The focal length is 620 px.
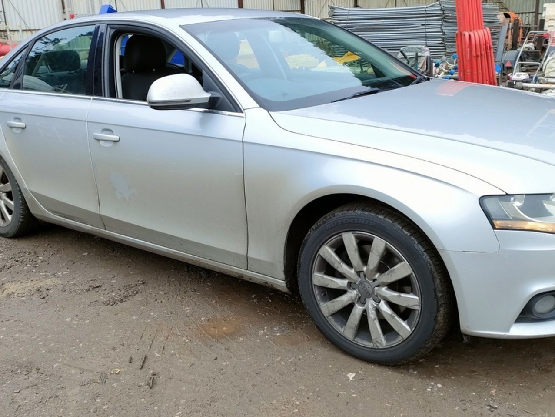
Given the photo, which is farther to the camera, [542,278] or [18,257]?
[18,257]

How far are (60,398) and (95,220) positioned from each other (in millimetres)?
1390

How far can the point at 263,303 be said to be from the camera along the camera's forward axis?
12.1 ft

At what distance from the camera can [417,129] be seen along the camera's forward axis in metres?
2.80

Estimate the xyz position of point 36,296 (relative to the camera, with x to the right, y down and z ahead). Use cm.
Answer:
(-152, 55, 399)

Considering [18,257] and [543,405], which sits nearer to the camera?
[543,405]

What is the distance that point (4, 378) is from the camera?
10.1ft

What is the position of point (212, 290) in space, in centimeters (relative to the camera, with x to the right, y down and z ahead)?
(-40, 51, 389)

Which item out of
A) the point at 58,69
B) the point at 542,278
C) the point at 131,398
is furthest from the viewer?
the point at 58,69

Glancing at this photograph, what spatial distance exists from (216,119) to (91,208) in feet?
4.16

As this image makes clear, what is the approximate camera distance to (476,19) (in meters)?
10.0

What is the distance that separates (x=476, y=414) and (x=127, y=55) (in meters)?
2.86

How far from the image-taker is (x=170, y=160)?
3393mm

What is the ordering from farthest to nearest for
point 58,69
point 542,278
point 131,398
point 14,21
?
point 14,21 > point 58,69 > point 131,398 > point 542,278

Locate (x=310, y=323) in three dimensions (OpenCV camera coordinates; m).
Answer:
(0.19, 0.63, 3.40)

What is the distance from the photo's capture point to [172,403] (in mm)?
2794

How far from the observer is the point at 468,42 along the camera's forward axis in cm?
930

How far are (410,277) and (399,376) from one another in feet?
1.63

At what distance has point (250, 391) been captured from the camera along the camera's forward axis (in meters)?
2.84

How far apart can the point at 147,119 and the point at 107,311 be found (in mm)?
1161

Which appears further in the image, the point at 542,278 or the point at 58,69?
the point at 58,69

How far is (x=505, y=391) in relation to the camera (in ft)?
8.86

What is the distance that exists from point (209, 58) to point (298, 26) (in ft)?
2.94
